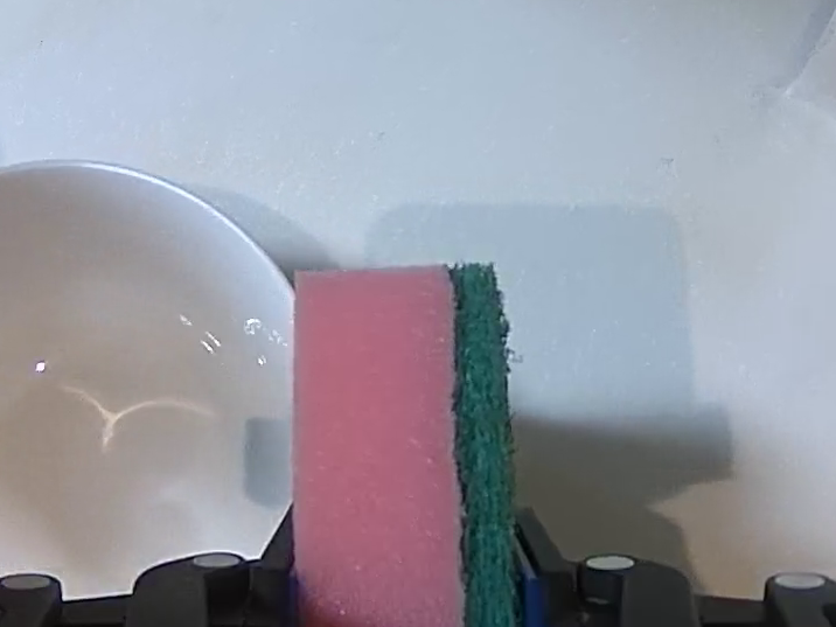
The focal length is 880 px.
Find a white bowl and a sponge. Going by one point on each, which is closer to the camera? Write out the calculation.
White bowl: at (109, 422), depth ≈ 21.7 cm
Sponge: at (408, 594), depth ≈ 10.2 cm
Compare the depths: 10.2 < 21.7
Closer: sponge
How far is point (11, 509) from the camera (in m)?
0.209
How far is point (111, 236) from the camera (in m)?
0.198
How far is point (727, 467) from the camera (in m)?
0.243
